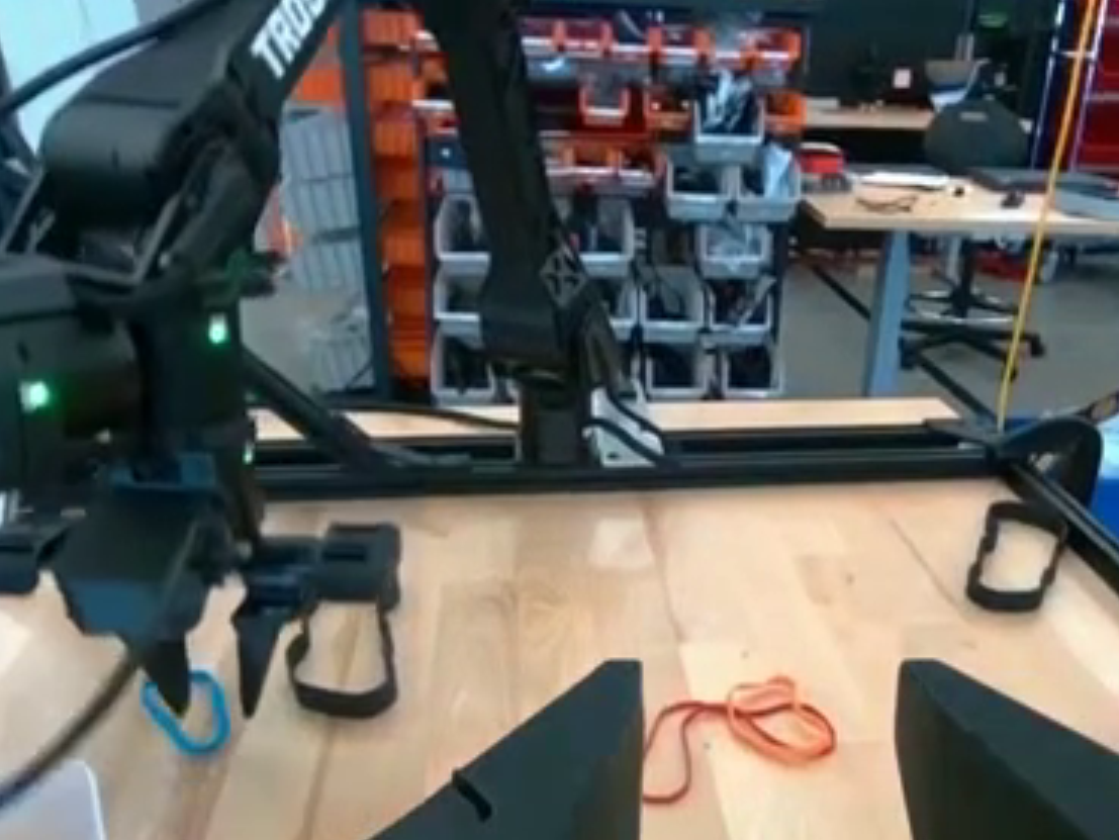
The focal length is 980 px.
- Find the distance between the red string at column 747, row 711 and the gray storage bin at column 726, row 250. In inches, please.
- 71.8 inches
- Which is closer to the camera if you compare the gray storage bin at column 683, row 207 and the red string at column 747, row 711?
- The red string
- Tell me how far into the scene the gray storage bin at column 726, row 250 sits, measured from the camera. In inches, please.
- 86.5 inches
